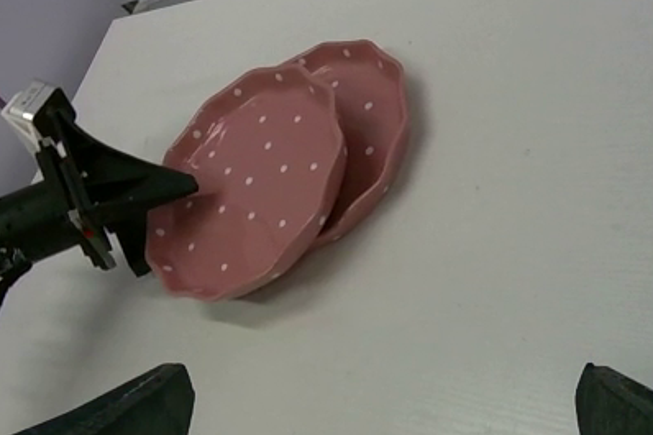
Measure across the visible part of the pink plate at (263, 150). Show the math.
True size ≈ 19.6 cm
Edges: (167, 289), (328, 84)
Size in pixels = sqrt((328 - 167)^2 + (289 - 84)^2) = 261 px
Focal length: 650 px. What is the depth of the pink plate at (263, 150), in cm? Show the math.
Depth = focal length * true size / size in pixels = 650 * 19.6 / 261 = 48.8 cm
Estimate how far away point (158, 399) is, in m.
0.130
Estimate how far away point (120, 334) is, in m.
0.551
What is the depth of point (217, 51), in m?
0.662
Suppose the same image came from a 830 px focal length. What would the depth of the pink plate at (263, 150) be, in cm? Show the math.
Depth = focal length * true size / size in pixels = 830 * 19.6 / 261 = 62.3 cm
